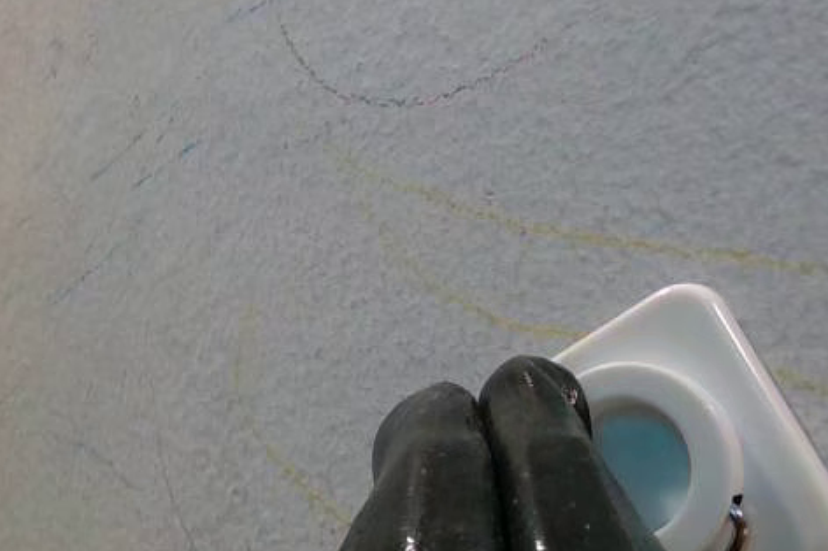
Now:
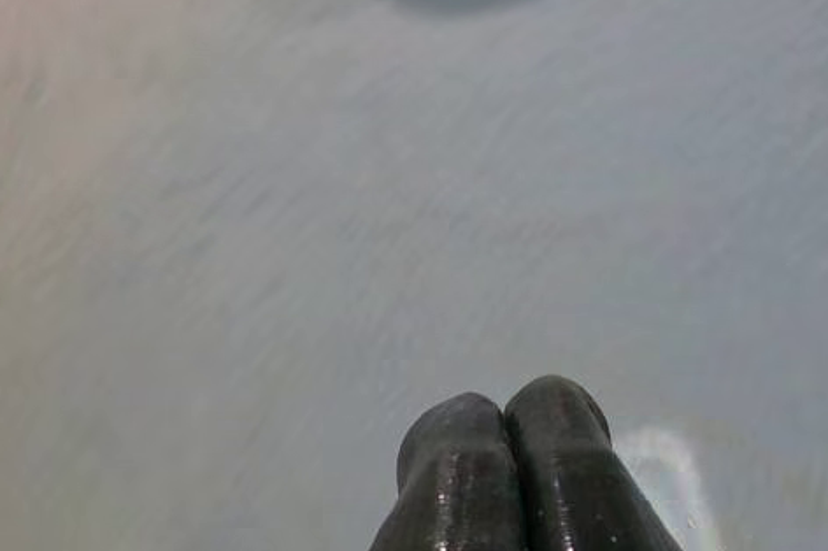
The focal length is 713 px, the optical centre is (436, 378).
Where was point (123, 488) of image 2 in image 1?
[116, 501]
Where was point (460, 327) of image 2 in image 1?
[415, 219]
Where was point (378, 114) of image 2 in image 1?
[279, 7]
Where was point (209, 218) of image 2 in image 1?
[139, 185]
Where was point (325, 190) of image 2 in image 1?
[243, 113]
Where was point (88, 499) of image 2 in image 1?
[87, 520]
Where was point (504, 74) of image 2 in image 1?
out of view
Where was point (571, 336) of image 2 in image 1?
[543, 189]
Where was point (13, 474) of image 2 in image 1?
[18, 512]
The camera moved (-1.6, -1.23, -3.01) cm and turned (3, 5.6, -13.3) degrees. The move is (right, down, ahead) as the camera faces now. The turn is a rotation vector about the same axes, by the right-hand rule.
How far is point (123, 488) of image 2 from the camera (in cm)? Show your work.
Same point in image 1: (116, 501)
Lens distortion: small
Corrected for the turn = (116, 501) rotated by (-3, -5.6, 13.3) degrees = (0, 457)
Parallax in x = 0 - 123 = -123 px
Pixels from centre = 0 - 436 = -436 px
Depth = (focal length * move right - pixels from centre * move ahead) / parallax = (713 * (-1.6) - (-436) * (-3.01)) / (-123) = (-1140.8 - 1312.36) / (-123) = -2453.16 / (-123) = 19.9 cm
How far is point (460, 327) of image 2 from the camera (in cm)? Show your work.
Same point in image 1: (415, 219)
Lens distortion: small
Corrected for the turn = (415, 219) rotated by (-3, -5.6, 13.3) degrees = (379, 248)
Parallax in x = 379 - 460 = -81 px
Pixels from centre = 379 - 436 = -57 px
Depth = (focal length * move right - pixels from centre * move ahead) / parallax = (713 * (-1.6) - (-57) * (-3.01)) / (-81) = (-1140.8 - 171.57) / (-81) = -1312.37 / (-81) = 16.2 cm
